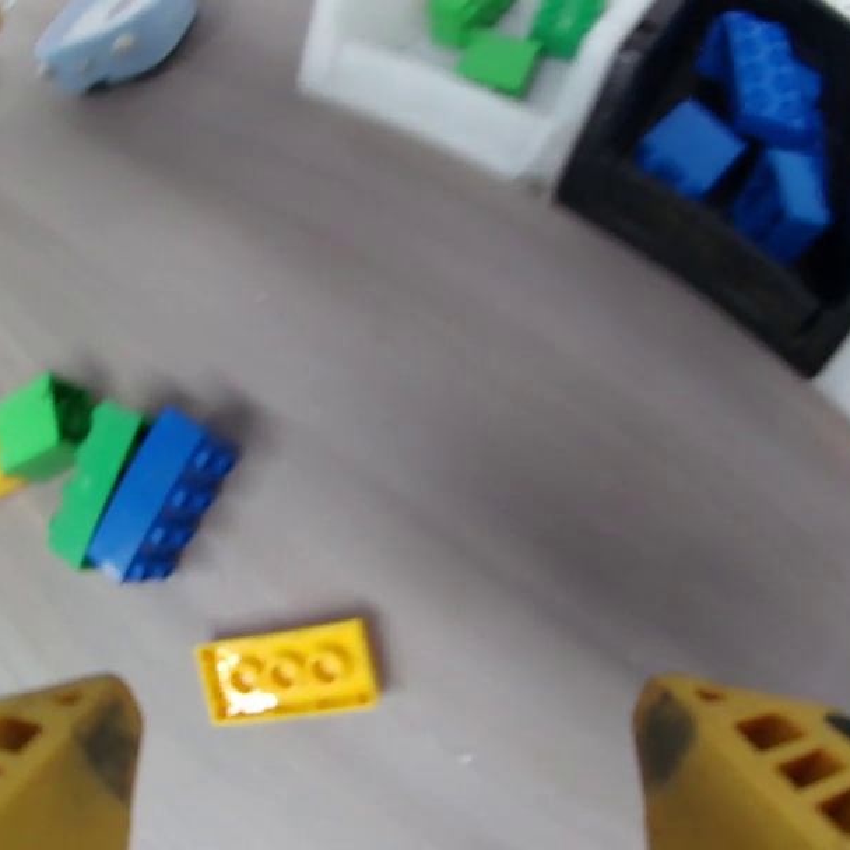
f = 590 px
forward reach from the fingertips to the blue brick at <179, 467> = 4.1 in
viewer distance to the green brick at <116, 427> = 7.7 in
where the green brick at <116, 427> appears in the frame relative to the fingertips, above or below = above
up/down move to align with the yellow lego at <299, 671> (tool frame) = down: 3.1 in
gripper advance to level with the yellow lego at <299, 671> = 2.9 in
